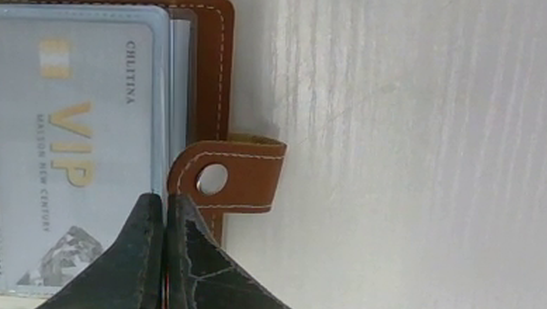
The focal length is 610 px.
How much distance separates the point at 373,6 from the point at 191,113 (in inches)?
2.36

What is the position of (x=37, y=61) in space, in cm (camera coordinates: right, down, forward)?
(-6.8, -2.7, 16.5)

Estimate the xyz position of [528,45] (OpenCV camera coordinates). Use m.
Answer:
(0.071, -0.031, 0.187)

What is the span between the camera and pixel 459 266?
0.211 m

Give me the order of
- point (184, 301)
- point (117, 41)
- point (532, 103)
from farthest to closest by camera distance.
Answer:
point (532, 103) → point (117, 41) → point (184, 301)

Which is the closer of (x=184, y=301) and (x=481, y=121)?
(x=184, y=301)

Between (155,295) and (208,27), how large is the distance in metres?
0.105

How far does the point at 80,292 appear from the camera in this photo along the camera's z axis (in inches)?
3.25

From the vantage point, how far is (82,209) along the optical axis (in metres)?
0.183

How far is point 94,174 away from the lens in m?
0.180

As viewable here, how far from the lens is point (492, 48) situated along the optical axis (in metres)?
0.186

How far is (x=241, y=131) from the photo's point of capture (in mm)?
188

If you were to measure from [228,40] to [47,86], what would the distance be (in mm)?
54

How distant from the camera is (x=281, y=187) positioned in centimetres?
19.6

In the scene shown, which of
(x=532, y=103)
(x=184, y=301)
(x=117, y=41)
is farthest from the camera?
(x=532, y=103)

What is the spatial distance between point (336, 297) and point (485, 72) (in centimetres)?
8.6

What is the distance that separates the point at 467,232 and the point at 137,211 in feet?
0.398

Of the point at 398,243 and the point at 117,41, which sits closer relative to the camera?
the point at 117,41

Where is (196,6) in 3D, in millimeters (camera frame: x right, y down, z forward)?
(-22, -42, 171)

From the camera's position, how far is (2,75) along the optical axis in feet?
0.541

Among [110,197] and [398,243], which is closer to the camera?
[110,197]

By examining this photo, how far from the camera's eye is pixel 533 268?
0.214 m

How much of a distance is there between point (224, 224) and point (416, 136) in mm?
65
